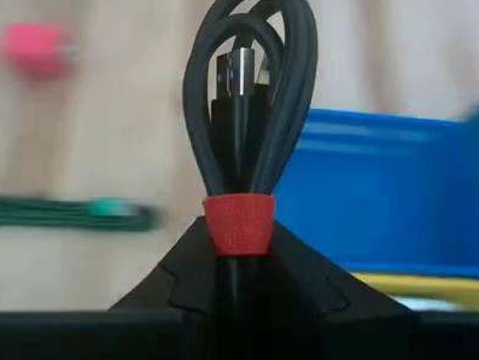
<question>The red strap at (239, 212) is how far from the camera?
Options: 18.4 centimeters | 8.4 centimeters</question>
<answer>8.4 centimeters</answer>
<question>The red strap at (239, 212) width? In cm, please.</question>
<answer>1.4 centimeters</answer>
